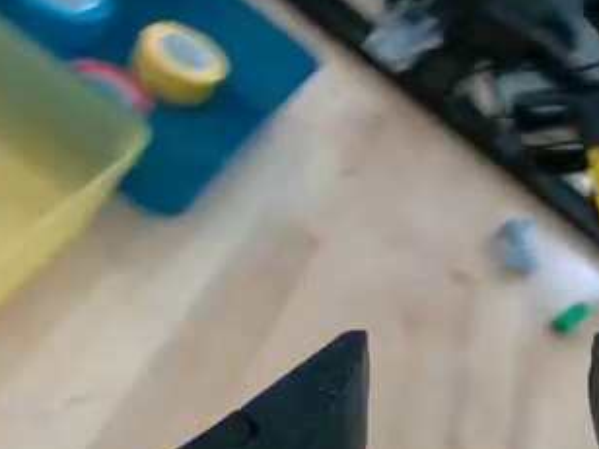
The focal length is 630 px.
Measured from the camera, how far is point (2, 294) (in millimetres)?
325

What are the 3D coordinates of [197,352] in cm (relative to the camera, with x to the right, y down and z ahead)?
(-5.4, 7.1, 36.3)

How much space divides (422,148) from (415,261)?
0.539ft

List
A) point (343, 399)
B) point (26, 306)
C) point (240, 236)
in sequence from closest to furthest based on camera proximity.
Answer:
point (343, 399) < point (26, 306) < point (240, 236)

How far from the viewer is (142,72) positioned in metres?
0.47

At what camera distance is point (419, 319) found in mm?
466

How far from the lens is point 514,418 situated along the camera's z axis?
446 millimetres

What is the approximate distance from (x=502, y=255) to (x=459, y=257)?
0.06 meters

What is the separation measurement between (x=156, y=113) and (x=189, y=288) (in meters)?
0.14

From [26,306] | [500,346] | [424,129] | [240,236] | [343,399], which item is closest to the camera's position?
[343,399]

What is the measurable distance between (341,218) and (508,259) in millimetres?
179

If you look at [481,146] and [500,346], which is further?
[481,146]

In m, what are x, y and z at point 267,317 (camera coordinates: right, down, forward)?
(-0.018, 0.058, 0.402)

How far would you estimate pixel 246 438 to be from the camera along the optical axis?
7.0 cm

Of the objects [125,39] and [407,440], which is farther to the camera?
[125,39]

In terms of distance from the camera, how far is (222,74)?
1.619 ft

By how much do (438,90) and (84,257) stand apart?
1.460 ft

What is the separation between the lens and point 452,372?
44.8 centimetres

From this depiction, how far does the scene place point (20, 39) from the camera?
0.35 metres

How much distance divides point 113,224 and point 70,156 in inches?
1.74

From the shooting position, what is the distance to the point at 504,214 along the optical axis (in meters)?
0.63

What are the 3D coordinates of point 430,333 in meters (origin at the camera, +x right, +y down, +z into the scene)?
(0.099, 0.082, 0.463)
